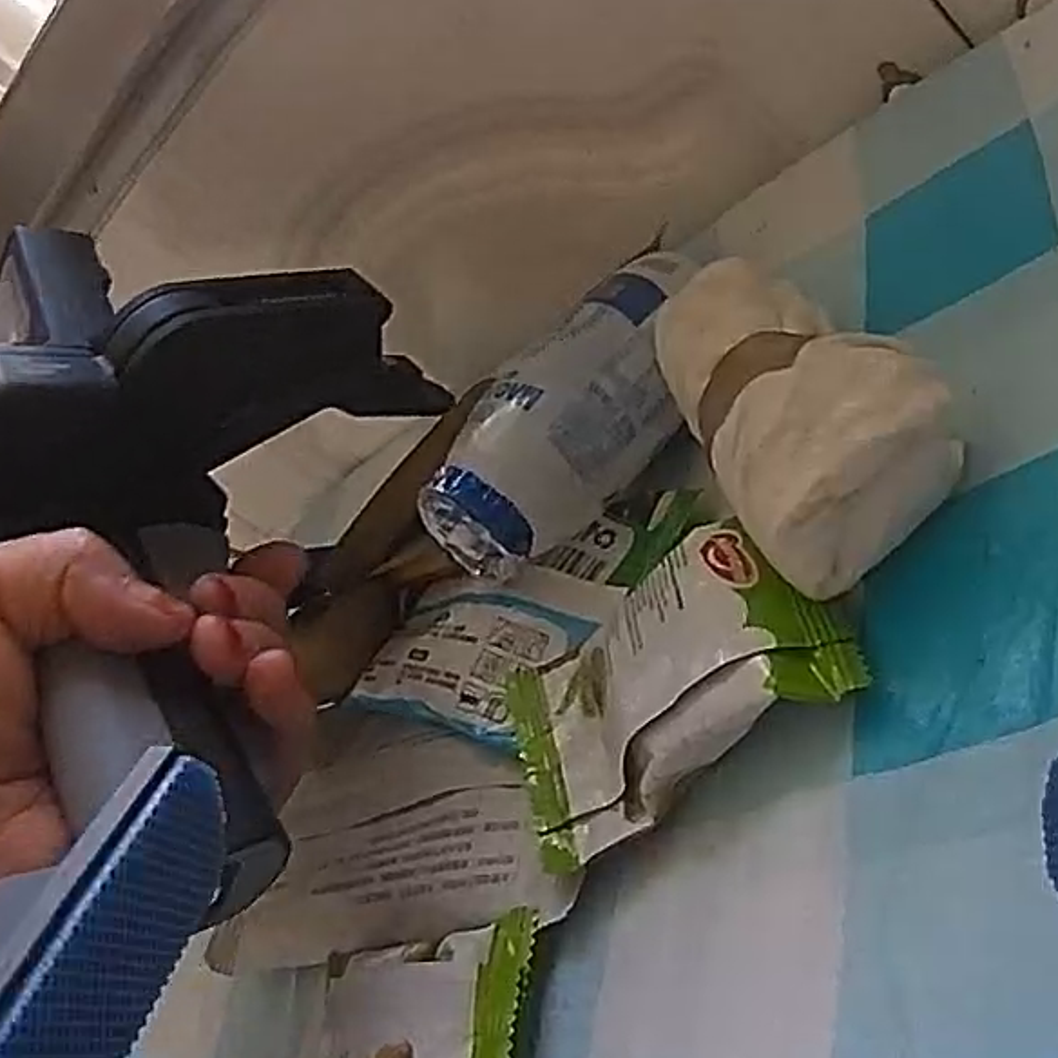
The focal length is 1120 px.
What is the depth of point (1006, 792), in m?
0.17
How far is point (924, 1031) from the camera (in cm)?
14.8
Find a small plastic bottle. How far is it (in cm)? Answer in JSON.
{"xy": [580, 410], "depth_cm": 26.9}
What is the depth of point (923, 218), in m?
0.28
